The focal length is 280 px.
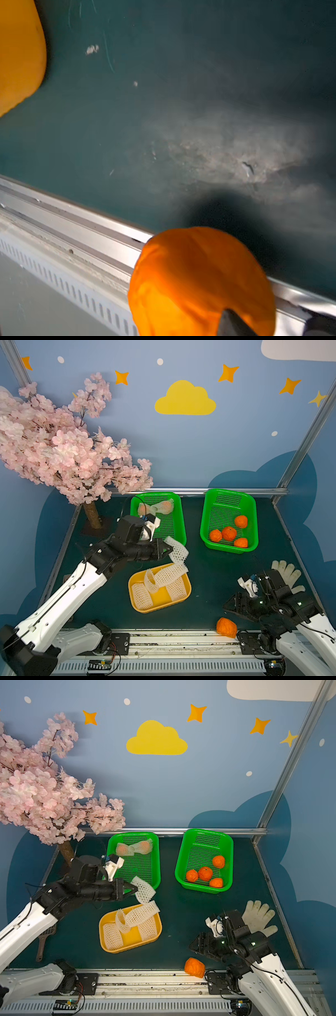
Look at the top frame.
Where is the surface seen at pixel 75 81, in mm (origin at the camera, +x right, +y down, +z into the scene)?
(-75, -65, 212)

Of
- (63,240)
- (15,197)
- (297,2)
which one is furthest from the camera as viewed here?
(15,197)

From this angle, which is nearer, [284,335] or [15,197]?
[284,335]

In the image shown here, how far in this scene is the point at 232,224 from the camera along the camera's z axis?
184mm

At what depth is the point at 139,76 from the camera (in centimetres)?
18.3

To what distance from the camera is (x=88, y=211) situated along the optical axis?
0.829ft

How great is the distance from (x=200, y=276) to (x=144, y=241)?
95mm

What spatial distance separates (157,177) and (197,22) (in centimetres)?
9.3

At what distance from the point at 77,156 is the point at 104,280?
11.9 cm

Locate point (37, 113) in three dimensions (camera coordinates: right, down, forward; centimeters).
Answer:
(-12.5, -5.0, 24.8)

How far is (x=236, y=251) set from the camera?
152 millimetres

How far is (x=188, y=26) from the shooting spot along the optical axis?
0.524ft

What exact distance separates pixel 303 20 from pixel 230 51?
0.031m

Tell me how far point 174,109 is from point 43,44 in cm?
12.2

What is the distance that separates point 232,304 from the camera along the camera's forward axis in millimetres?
136

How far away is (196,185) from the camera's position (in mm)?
187

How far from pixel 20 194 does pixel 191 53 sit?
0.265 m

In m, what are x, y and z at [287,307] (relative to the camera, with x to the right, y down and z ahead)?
(0.066, 0.075, 0.181)

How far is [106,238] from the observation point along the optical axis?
0.816ft

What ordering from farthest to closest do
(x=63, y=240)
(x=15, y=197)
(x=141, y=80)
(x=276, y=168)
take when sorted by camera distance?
(x=15, y=197) > (x=63, y=240) > (x=141, y=80) > (x=276, y=168)

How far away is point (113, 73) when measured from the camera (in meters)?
0.192

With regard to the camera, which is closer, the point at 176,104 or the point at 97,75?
the point at 176,104

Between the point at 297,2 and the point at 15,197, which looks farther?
the point at 15,197
